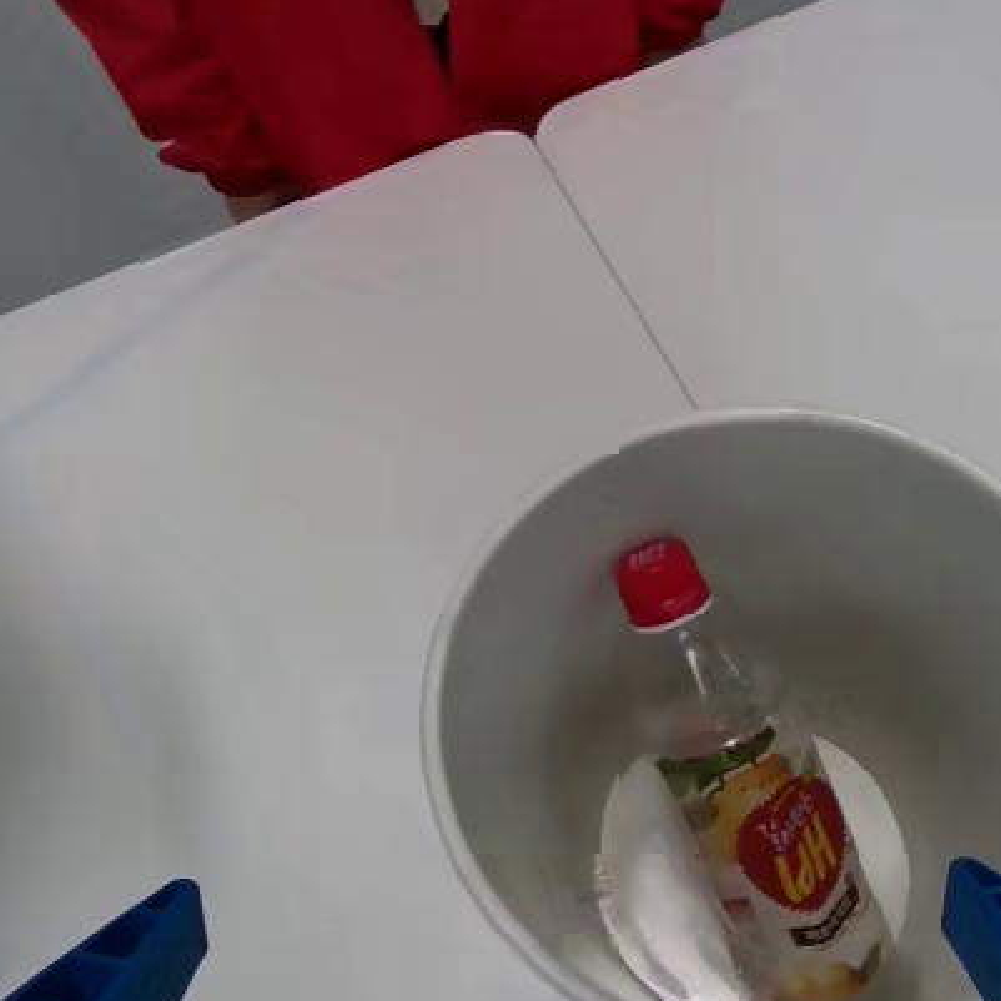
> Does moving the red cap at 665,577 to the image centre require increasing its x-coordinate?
no
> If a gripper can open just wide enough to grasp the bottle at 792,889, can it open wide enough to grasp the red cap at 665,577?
yes
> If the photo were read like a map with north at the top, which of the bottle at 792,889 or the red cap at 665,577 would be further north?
the red cap
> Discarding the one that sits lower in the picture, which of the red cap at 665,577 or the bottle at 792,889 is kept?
the red cap
